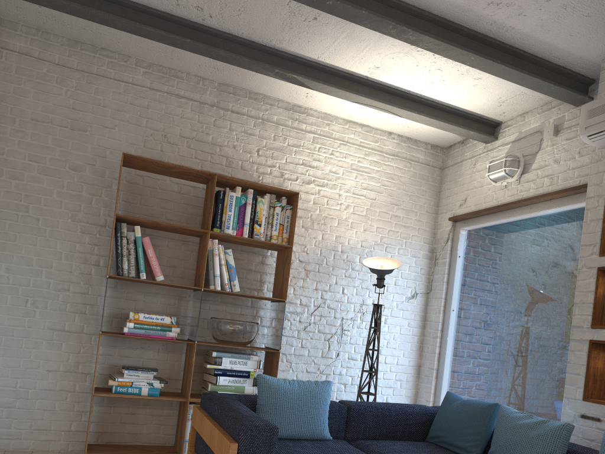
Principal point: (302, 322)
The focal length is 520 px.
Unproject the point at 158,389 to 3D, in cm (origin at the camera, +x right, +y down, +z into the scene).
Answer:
(-104, 48, 373)

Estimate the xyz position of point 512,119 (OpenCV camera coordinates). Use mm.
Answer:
(1712, -1657, 4199)

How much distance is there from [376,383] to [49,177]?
298cm

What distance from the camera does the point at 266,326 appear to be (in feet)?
14.4

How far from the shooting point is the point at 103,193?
12.7ft

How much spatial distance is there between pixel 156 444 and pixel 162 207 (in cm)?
188

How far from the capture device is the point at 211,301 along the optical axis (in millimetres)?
4216

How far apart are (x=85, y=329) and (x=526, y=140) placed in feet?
12.1

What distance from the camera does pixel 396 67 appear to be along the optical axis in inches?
144

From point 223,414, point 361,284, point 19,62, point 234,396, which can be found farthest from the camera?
point 361,284

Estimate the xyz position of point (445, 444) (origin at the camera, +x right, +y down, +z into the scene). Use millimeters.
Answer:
(982, 833, 3544)

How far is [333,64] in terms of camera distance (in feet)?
12.2

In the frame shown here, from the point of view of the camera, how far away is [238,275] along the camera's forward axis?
169 inches

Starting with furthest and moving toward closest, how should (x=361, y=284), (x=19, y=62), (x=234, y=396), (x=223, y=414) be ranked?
(x=361, y=284) > (x=19, y=62) > (x=234, y=396) > (x=223, y=414)

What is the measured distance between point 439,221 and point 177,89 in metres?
2.62

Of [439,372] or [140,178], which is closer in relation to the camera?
[140,178]

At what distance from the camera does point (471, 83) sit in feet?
12.3

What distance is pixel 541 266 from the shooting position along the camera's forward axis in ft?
12.7

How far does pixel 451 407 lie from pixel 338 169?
7.57 ft

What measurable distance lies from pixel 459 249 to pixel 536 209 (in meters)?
0.91

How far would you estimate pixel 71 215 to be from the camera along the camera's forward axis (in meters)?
3.81

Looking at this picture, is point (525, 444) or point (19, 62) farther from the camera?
point (19, 62)
